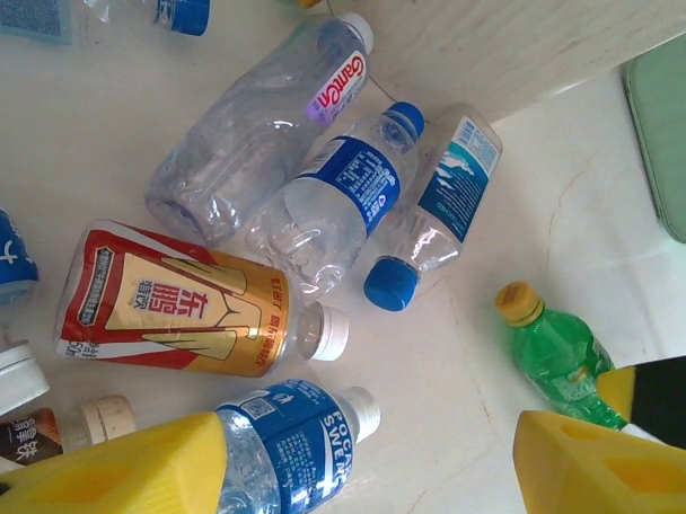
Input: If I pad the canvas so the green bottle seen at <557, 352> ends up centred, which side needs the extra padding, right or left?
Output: right
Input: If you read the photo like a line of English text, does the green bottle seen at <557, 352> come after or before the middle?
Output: after
